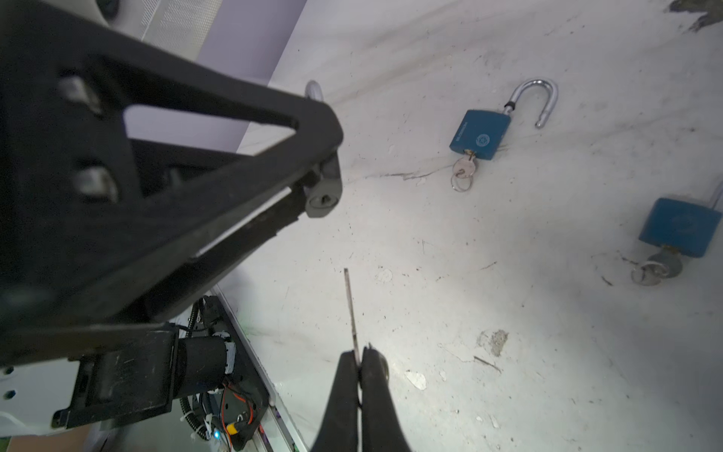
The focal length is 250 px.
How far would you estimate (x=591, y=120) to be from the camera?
18.4 centimetres

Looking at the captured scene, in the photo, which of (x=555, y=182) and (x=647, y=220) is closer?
(x=647, y=220)

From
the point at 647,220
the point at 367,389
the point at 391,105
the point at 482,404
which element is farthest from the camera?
the point at 391,105

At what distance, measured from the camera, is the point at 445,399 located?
0.632ft

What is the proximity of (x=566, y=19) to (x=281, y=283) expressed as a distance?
1.238 ft

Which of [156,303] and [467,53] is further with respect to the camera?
[467,53]

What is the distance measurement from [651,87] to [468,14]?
6.83 inches

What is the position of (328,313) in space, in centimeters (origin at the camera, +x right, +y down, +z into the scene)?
(-3.1, 9.6, 27.4)

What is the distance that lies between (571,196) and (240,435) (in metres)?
0.395

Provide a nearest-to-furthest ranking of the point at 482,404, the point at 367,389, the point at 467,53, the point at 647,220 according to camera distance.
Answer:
1. the point at 367,389
2. the point at 647,220
3. the point at 482,404
4. the point at 467,53

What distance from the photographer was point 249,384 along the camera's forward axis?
0.304 metres

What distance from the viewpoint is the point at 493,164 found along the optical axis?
216mm

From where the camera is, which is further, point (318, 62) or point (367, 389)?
point (318, 62)

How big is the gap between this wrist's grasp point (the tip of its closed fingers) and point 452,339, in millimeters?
136

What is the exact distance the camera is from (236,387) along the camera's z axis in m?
0.311

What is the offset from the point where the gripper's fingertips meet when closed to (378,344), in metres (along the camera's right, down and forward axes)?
(0.021, 0.058, 0.140)

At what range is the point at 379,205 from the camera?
10.70 inches

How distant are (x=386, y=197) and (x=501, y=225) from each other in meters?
0.112

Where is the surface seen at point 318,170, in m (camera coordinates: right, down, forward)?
(-0.013, -0.016, 0.087)

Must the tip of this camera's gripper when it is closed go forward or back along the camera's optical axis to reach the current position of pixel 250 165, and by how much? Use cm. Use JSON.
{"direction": "back", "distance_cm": 2.6}

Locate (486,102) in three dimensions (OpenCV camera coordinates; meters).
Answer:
(0.119, -0.100, 0.233)

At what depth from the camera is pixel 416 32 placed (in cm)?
30.4

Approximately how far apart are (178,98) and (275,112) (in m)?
0.026

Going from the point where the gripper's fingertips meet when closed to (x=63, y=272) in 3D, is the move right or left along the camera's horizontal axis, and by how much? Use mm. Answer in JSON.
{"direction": "left", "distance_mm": 46}

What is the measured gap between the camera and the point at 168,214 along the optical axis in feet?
0.173

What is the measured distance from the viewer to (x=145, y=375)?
0.787ft

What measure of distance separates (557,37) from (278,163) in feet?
0.877
